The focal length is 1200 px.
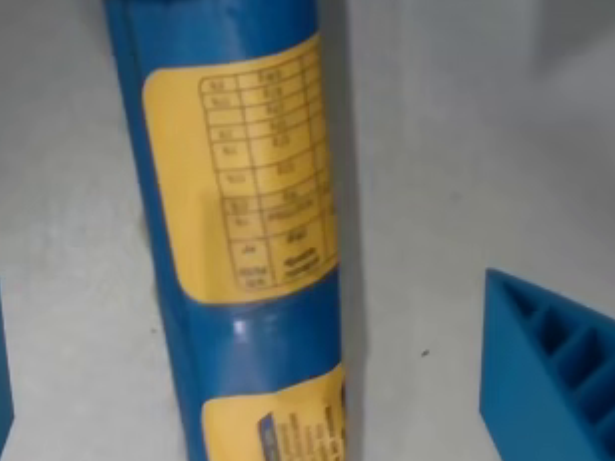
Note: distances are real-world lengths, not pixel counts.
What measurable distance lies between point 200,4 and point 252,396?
82 millimetres

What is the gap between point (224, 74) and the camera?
0.222 m

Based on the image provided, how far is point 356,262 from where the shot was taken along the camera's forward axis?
27.0 centimetres

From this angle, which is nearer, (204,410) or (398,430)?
(204,410)

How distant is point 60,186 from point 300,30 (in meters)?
0.068

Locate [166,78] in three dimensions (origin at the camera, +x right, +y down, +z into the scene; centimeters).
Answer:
(-2.6, -2.8, 22.5)

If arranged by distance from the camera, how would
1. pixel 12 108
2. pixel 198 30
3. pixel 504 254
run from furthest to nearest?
pixel 504 254 > pixel 12 108 > pixel 198 30

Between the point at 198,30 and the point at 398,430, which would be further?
the point at 398,430

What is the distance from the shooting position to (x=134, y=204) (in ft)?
0.856

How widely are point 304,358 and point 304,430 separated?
1.8 centimetres

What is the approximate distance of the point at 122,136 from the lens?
0.255 meters

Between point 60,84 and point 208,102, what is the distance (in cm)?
4.2

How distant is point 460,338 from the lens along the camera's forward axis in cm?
27.9

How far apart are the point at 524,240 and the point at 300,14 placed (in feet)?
0.262

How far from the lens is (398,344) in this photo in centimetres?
27.9

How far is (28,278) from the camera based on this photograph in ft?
0.873

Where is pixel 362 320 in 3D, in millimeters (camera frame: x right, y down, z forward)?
(13, 21, 276)

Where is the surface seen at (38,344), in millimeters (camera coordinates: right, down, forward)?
(-61, 26, 273)

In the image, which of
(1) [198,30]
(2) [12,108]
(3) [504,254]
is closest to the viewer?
(1) [198,30]

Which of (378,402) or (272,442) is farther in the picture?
(378,402)

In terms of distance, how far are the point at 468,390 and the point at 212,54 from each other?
109 mm

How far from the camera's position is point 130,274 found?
26.7 cm

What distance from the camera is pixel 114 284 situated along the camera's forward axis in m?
0.268
